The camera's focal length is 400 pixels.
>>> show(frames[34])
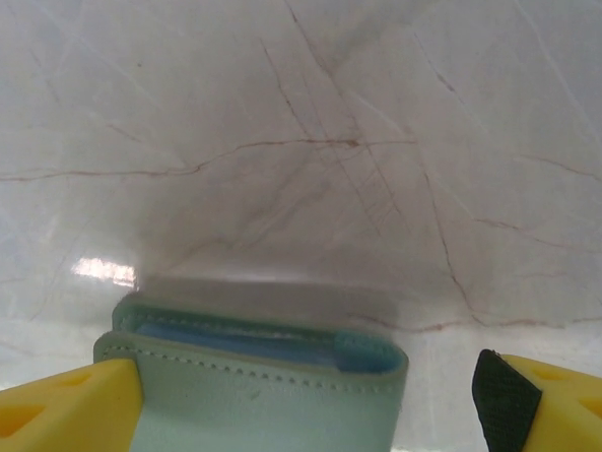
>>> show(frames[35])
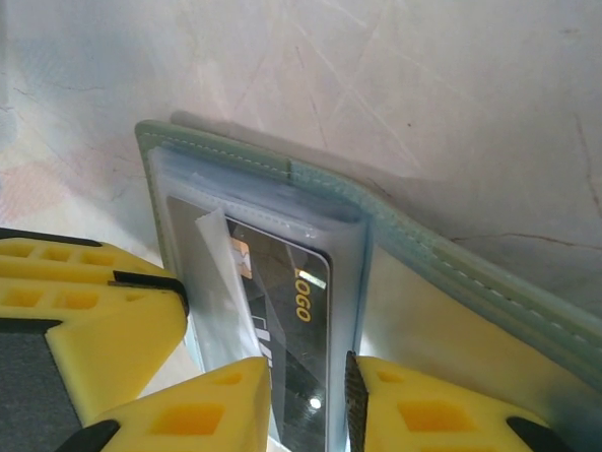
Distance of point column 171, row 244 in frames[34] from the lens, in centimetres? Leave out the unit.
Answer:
9.9
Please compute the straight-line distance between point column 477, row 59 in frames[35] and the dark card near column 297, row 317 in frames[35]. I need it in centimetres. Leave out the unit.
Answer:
6.6
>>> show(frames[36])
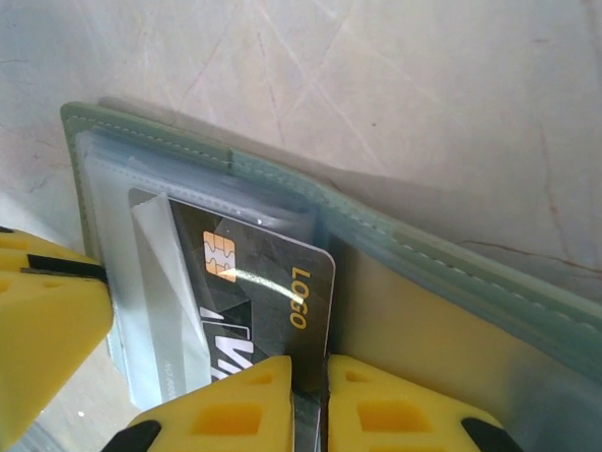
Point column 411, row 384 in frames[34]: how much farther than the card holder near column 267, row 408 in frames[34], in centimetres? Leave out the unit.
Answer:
2.1
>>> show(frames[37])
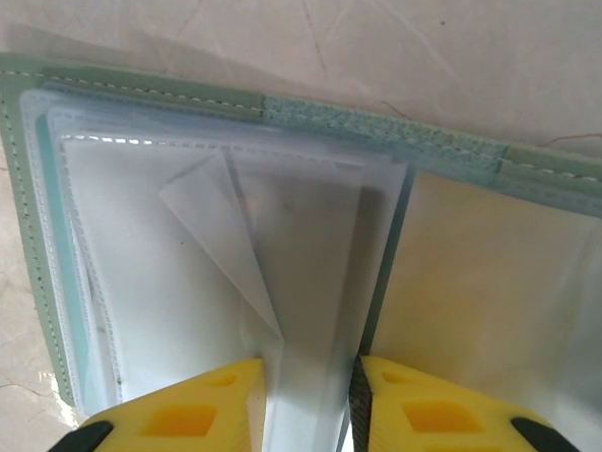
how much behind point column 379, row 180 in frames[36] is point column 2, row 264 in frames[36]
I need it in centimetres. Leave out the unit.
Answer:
3.3
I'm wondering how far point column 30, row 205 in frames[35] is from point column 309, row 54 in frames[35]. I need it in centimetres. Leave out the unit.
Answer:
25.2
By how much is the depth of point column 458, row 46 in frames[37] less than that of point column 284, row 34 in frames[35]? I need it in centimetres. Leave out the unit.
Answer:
2.0
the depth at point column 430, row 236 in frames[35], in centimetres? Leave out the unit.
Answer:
8.2
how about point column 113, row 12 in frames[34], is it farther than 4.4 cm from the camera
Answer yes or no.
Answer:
Yes.
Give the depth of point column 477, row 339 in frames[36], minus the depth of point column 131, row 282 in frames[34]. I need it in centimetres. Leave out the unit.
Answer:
-2.8
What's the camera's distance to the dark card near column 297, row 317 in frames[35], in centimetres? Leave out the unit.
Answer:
9.8
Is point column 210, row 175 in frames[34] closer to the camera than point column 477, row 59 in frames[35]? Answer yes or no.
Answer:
No.
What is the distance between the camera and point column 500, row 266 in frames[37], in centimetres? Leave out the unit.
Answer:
7.7
